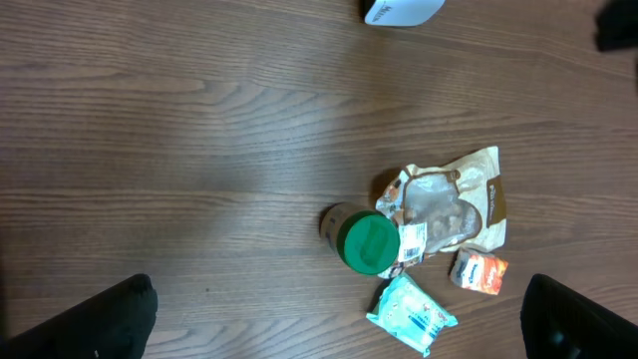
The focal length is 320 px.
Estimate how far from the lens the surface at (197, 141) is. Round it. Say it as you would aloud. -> Thirty-six centimetres
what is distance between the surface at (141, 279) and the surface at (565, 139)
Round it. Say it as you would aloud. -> Sixty-three centimetres
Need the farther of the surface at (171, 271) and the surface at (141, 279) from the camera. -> The surface at (171, 271)
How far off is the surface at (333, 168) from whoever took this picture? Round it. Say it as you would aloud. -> Forty-one centimetres
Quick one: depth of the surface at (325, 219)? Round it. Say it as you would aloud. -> Forty centimetres
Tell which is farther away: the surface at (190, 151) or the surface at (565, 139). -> The surface at (565, 139)
